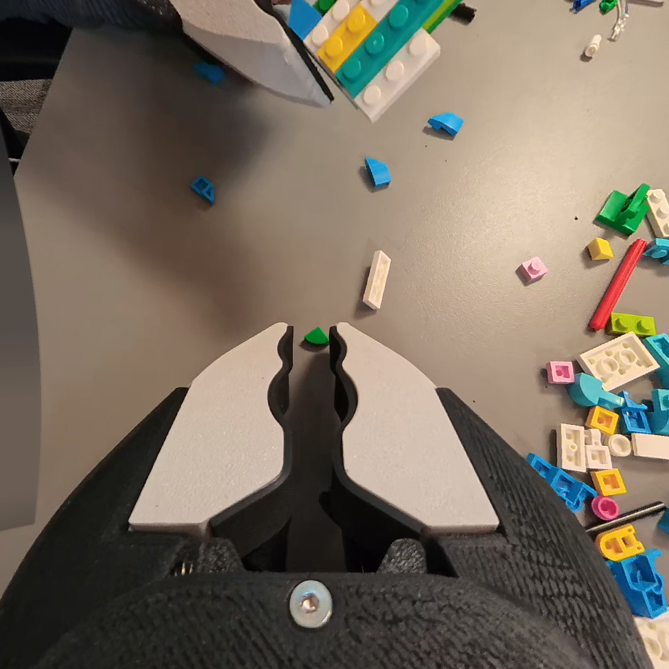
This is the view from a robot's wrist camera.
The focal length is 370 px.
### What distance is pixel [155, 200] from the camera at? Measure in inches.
Around 7 in

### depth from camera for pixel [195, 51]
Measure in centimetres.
Around 21 cm

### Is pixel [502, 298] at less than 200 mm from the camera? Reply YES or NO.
YES

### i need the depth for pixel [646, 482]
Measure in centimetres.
Around 14 cm

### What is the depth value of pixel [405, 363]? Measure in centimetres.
Around 10 cm

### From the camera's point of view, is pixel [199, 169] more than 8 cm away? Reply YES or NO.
YES

